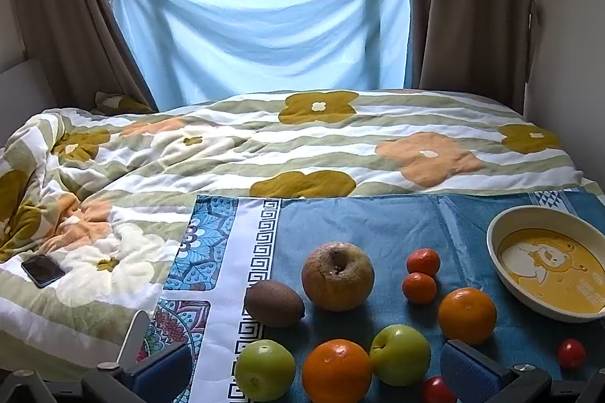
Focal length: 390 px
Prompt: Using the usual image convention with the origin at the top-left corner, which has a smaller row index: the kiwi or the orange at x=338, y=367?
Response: the kiwi

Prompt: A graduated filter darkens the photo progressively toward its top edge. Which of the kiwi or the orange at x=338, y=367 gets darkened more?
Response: the kiwi

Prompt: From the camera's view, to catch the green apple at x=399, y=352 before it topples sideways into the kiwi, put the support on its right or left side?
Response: left

